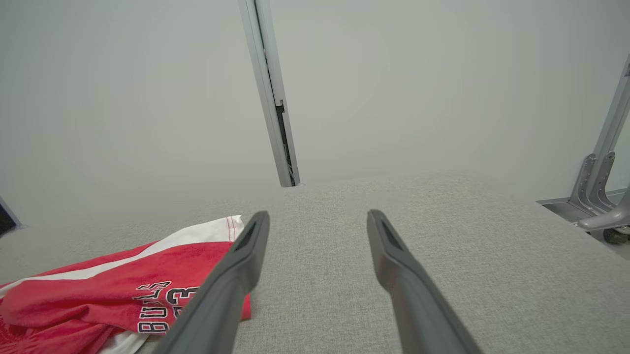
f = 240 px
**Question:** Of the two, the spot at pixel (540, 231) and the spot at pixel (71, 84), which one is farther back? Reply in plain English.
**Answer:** Of the two, the spot at pixel (540, 231) and the spot at pixel (71, 84), the farther is the spot at pixel (71, 84).

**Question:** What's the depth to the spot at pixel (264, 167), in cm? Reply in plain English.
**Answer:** The spot at pixel (264, 167) lies at roughly 76.7 cm from the camera.

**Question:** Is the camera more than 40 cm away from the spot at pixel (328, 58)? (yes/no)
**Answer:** yes

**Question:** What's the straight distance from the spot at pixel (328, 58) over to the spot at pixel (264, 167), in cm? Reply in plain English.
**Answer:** The Euclidean distance from the spot at pixel (328, 58) to the spot at pixel (264, 167) measures 36.1 cm.

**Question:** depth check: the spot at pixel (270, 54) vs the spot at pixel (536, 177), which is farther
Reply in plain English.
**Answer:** Of the pair the spot at pixel (270, 54) and the spot at pixel (536, 177), the one farther out is the spot at pixel (536, 177).

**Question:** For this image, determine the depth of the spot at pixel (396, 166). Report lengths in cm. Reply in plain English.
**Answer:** From the viewpoint of this photo, the spot at pixel (396, 166) is 78.0 cm away.

